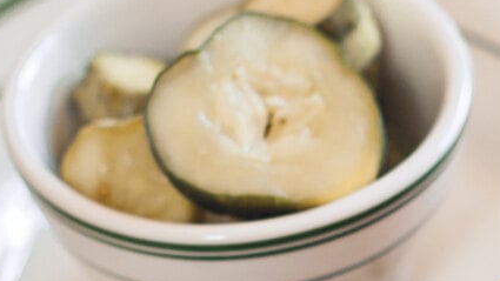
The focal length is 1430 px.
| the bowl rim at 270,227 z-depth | 25 cm. |
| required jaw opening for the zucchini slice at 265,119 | 5 cm. |
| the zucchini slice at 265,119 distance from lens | 27 cm. |
